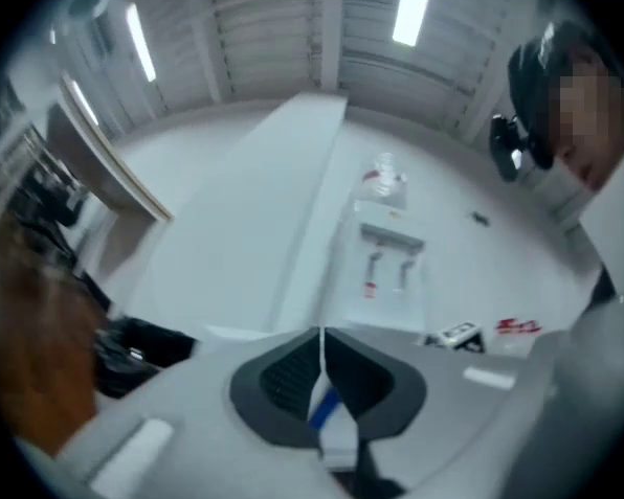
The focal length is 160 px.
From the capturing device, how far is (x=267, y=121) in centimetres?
91.4

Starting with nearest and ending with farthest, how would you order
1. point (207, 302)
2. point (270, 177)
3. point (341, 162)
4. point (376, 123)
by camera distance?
point (207, 302) < point (270, 177) < point (341, 162) < point (376, 123)

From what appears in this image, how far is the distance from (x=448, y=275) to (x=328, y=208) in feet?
2.682

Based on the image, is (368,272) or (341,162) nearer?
(368,272)

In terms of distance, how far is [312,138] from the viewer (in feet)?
2.647

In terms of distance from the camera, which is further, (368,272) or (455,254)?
(455,254)

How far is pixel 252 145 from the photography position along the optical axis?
0.764 meters

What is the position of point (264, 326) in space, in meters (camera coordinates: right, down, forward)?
(-0.128, 0.208, 0.389)

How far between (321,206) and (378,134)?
1.211m

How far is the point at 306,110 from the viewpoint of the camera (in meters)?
1.028

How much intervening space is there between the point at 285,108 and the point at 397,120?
4.823 feet

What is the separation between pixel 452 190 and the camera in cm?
107.7

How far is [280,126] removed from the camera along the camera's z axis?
88.0cm

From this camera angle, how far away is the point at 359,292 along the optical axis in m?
0.420

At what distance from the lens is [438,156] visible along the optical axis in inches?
51.26

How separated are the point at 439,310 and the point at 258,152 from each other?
126.8 cm

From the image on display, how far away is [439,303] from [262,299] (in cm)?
87.3

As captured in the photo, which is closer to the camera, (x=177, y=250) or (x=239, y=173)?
(x=177, y=250)

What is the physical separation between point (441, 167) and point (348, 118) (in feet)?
3.670

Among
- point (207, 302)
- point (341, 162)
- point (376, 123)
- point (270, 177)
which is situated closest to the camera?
point (207, 302)

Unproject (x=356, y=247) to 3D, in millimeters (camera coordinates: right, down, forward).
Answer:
(137, -7, 475)

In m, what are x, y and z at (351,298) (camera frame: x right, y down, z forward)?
(0.106, 0.134, 0.410)

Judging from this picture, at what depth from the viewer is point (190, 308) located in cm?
39.1
